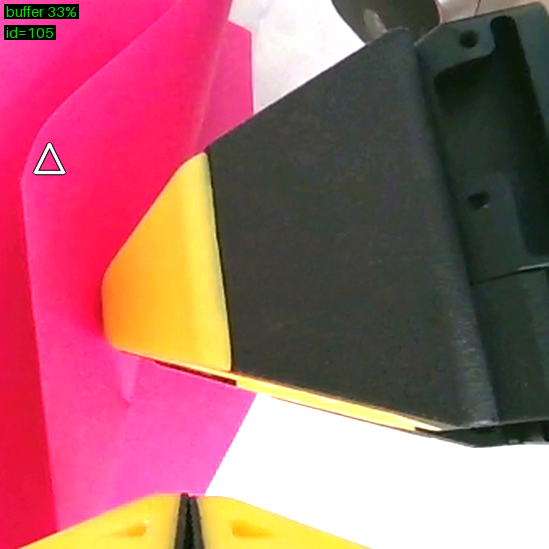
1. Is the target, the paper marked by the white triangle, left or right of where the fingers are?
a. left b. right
a. left
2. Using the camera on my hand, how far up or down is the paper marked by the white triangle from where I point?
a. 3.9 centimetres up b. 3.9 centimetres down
a. 3.9 centimetres up
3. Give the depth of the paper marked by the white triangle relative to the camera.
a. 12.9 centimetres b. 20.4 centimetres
a. 12.9 centimetres
